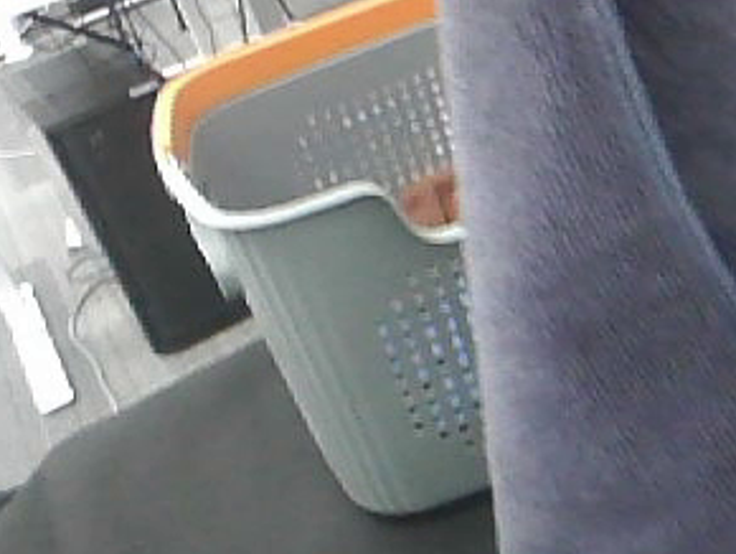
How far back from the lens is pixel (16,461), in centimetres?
206.6 centimetres.
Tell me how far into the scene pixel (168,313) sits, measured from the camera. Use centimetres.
215.4 centimetres.
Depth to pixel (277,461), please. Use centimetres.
72.8 centimetres.
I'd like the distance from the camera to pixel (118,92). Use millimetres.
2007 millimetres.
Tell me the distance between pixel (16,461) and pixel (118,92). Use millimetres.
596 millimetres.
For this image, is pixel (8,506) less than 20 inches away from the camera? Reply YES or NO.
NO.
